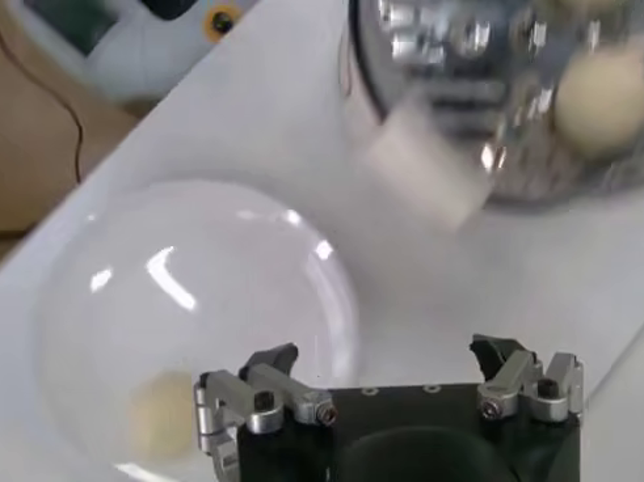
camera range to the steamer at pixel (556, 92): 338mm.
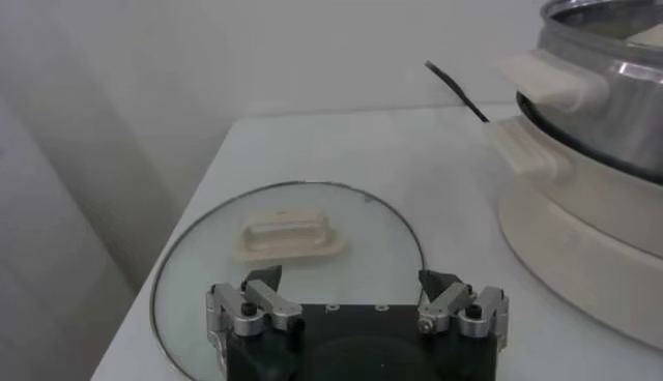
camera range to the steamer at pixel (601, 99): 225mm.
